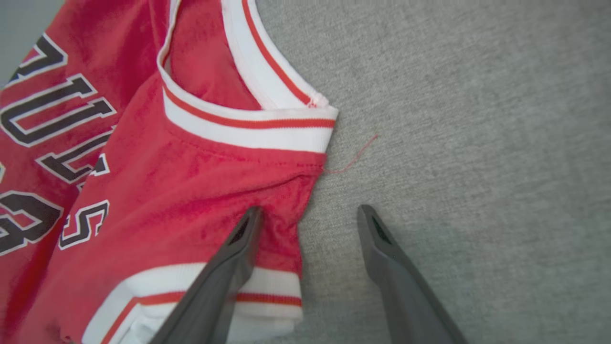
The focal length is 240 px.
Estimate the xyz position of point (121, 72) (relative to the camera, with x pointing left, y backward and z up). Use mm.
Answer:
(114, -143, 62)

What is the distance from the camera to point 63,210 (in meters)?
0.155

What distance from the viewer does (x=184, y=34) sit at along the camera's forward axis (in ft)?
0.435

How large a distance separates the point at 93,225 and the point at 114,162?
0.040 metres

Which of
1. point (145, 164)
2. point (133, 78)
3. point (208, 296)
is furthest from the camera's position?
point (133, 78)

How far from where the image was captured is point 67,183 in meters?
0.153

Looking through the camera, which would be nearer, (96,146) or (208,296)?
(208,296)

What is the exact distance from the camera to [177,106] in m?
0.117

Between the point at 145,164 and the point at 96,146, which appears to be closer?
the point at 145,164

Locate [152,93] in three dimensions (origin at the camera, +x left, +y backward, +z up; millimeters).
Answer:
(93, -143, 48)

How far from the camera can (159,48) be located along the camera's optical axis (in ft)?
0.471

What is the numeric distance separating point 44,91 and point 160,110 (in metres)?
0.069

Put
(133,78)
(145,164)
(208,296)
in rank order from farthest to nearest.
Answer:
(133,78) → (145,164) → (208,296)

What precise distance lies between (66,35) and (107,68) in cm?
2.7

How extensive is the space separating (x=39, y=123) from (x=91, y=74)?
0.042m

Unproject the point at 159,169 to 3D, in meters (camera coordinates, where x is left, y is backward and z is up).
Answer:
(0.075, -0.122, 0.001)

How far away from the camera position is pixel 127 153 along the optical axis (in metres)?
0.142

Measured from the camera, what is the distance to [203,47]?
12.9 cm

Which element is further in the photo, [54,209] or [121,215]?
[54,209]

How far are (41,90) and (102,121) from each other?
0.110 ft

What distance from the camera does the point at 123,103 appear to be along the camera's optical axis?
0.149m

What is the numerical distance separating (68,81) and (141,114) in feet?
0.152

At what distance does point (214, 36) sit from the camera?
0.129m
